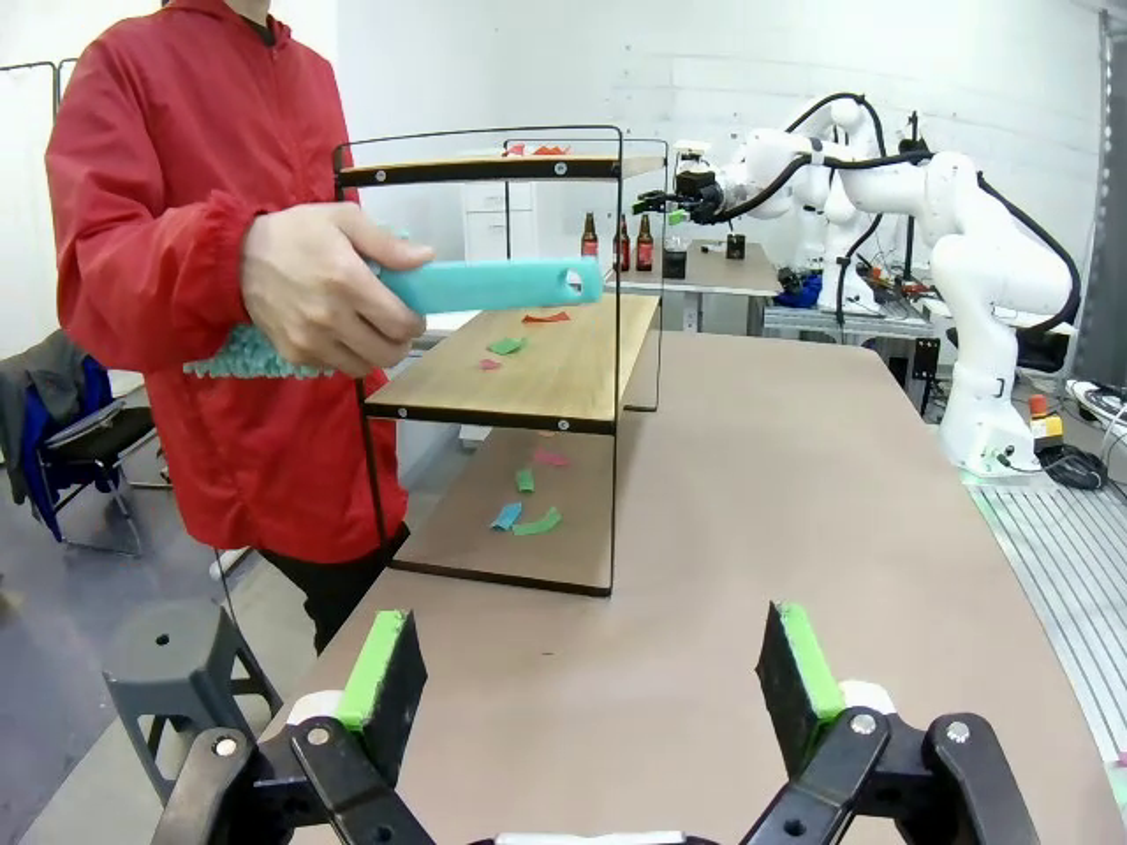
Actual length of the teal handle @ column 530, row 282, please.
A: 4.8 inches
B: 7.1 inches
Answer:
A
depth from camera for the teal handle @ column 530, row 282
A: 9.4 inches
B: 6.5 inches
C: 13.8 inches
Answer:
C
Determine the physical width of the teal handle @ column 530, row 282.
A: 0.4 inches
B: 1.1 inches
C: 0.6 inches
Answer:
B
